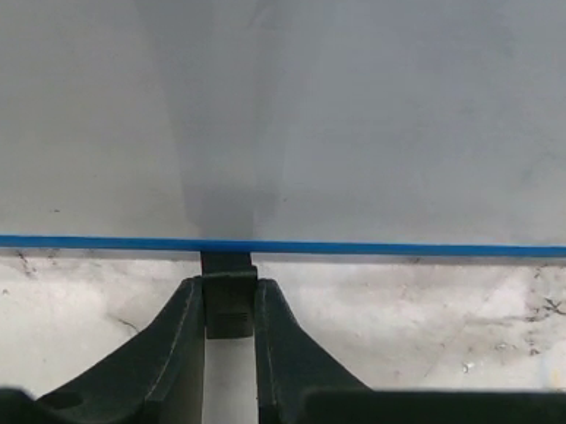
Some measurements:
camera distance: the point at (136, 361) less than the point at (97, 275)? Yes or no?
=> Yes.
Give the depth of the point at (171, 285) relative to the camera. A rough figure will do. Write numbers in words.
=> Sixteen centimetres.
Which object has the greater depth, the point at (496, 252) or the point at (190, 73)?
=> The point at (496, 252).
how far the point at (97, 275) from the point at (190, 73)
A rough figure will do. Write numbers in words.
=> Nine centimetres.
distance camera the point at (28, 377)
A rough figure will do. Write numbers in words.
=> Fifteen centimetres.
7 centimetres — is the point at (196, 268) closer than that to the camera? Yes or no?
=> No.
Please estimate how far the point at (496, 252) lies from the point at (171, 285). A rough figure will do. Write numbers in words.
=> Nine centimetres.
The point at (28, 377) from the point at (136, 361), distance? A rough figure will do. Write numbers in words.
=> Eight centimetres.
